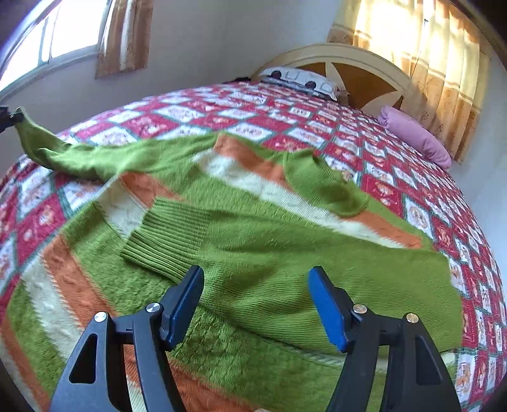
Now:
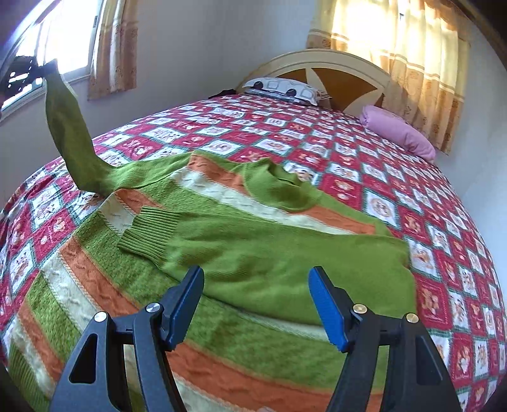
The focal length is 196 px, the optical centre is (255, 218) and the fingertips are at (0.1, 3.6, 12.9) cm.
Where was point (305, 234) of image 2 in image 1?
[366, 247]
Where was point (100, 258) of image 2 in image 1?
[96, 270]
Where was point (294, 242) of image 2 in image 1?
[358, 257]
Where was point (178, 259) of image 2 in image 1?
[216, 282]
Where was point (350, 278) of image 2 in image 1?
[410, 300]
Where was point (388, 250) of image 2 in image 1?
[438, 268]
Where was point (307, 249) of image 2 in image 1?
[371, 266]
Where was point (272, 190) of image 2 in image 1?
[321, 188]
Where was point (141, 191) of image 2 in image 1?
[154, 176]
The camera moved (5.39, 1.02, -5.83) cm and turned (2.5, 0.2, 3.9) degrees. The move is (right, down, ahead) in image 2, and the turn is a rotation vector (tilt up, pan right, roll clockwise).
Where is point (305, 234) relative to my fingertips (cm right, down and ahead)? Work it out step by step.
Same point in image 1: (366, 247)
Lens distortion: too large to triangulate
Depth ≈ 22.9 cm
Right of the camera ≈ 6.1 cm
Down from the camera ≈ 2.0 cm
Offset = (right, down, depth) − fingertips = (6.1, 2.0, 22.9) − (0.1, 3.6, 12.9) = (6.0, -1.6, 10.0) cm
Between the fingers? no
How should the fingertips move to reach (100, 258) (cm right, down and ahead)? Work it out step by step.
Same point in image 1: (96, 270)
Lens distortion: too large to triangulate
Depth ≈ 17.2 cm
Right of the camera ≈ -18.1 cm
Down from the camera ≈ 4.7 cm
Offset = (right, down, depth) − fingertips = (-18.1, 4.7, 17.2) − (0.1, 3.6, 12.9) = (-18.2, 1.1, 4.3) cm
Between the fingers? no
